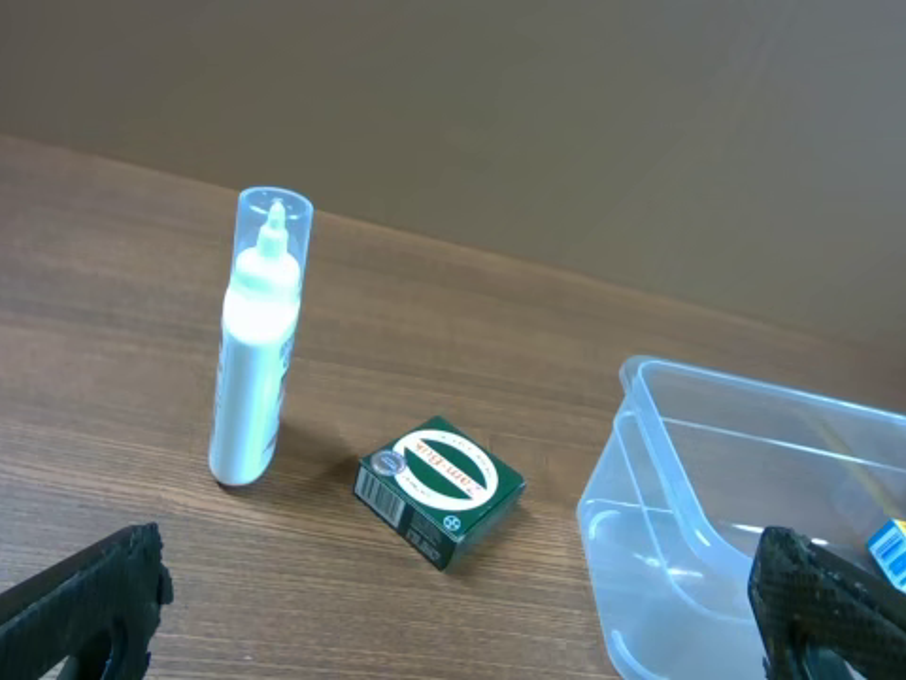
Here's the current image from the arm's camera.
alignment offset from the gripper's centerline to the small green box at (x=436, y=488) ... left: 1 centimeter, down: 12 centimeters
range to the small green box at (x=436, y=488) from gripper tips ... 21 centimeters
